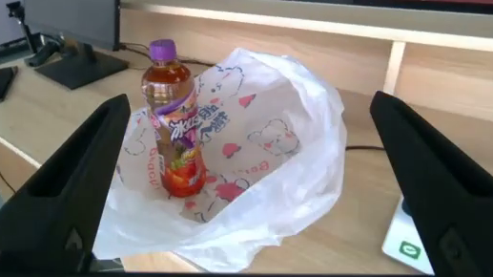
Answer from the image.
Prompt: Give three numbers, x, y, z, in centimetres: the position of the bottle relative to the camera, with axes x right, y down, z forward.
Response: (-6.9, -3.9, 35.3)

